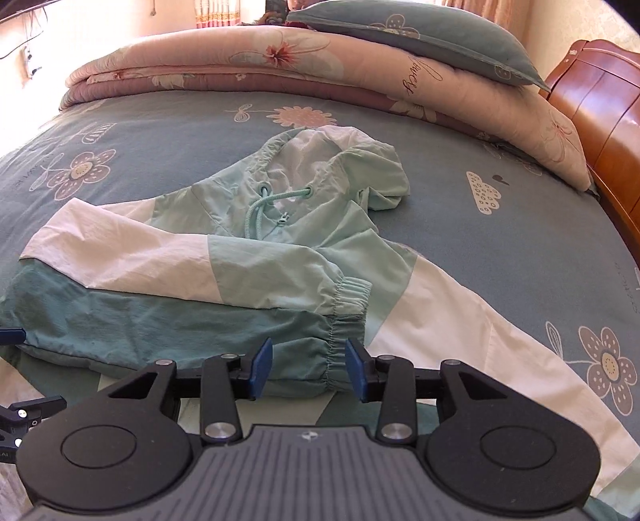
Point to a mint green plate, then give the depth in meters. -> I can't find the mint green plate in this picture.
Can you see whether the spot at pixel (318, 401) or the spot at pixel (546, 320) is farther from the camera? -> Looks like the spot at pixel (546, 320).
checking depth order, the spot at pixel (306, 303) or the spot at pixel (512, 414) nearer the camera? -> The spot at pixel (512, 414), by the look of it.
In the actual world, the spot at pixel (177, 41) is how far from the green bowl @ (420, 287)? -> There isn't a green bowl in this view.
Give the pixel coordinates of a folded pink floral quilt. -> (280, 67)
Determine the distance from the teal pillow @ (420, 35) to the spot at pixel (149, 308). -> About 0.832 meters, straight-line.
